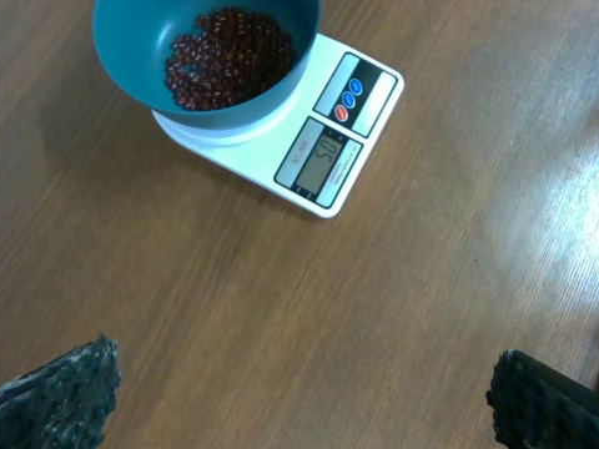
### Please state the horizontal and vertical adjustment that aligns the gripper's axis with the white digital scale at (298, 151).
left by 11 millimeters; down by 26 millimeters

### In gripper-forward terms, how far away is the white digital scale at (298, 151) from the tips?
276 millimeters

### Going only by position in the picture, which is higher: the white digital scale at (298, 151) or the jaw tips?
the white digital scale at (298, 151)

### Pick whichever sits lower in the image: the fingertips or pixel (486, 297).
the fingertips

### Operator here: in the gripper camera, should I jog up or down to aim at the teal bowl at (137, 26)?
up

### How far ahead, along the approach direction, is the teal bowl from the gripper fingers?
299 millimeters

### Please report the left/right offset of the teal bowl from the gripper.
left by 143 millimeters

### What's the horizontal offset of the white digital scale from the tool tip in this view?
left by 11 millimeters

